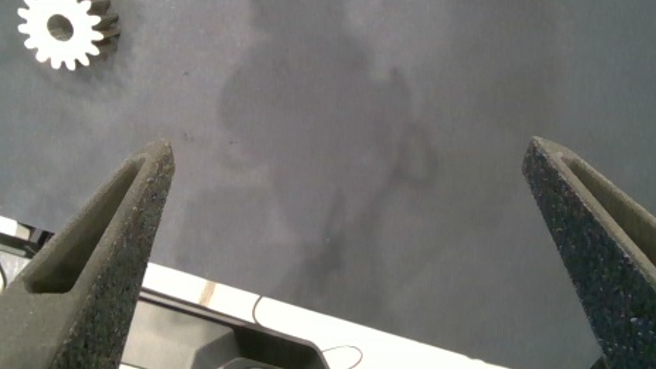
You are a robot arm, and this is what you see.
- What's the 3D distance the surface at x=567, y=226 to the surface at x=245, y=57?
- 245 mm.
- Give me the depth of the surface at x=609, y=347.
- 94 mm.
- Looking at this photo, is the surface at x=216, y=54 or the surface at x=357, y=227 farther from where the picture was taken?
- The surface at x=357, y=227.
- If I'm looking through this camera, how far away is the surface at x=567, y=226?
- 108 mm.
- How far does the camera sit from the surface at x=60, y=83?
- 305 mm.
- How much distance separates the camera from the surface at x=109, y=161?
- 330 mm.
- the camera and the surface at x=245, y=57 more than 500 mm apart?
- No.
